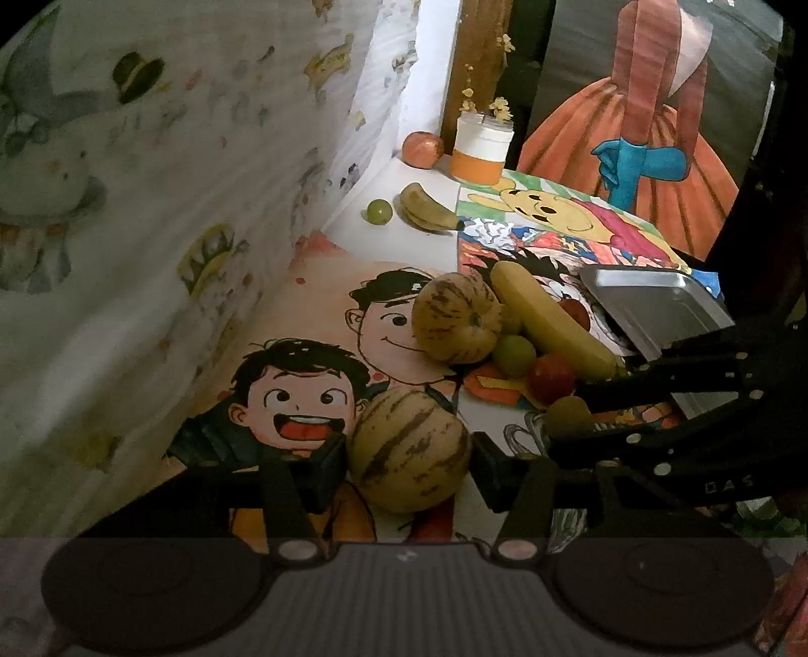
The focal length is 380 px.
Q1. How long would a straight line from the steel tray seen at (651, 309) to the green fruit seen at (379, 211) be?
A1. 11.4 inches

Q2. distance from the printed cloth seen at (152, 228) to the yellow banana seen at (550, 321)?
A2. 8.6 inches

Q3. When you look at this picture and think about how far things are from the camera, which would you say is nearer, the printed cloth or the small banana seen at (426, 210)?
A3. The printed cloth

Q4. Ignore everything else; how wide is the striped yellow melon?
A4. 1.8 inches

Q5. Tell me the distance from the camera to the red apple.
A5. 19.3 inches

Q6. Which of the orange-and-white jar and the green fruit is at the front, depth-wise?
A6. The green fruit

